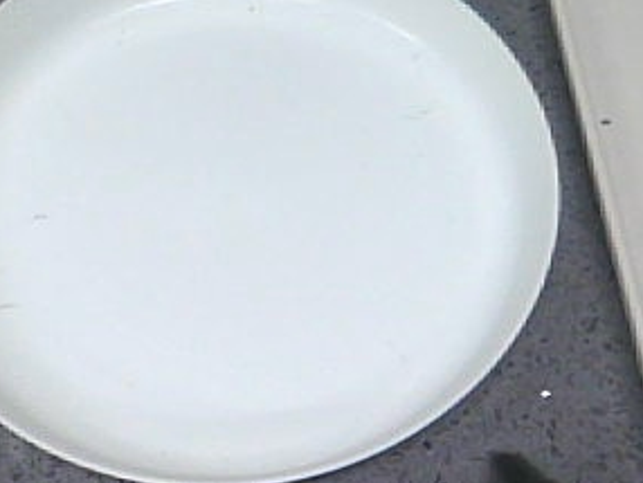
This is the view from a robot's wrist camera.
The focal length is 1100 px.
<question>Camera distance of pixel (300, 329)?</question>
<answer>About 304 mm.</answer>
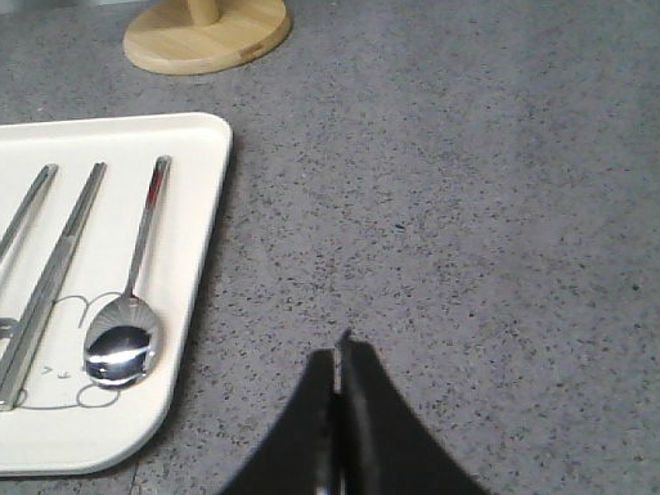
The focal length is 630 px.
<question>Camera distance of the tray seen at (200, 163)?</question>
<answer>About 427 mm.</answer>
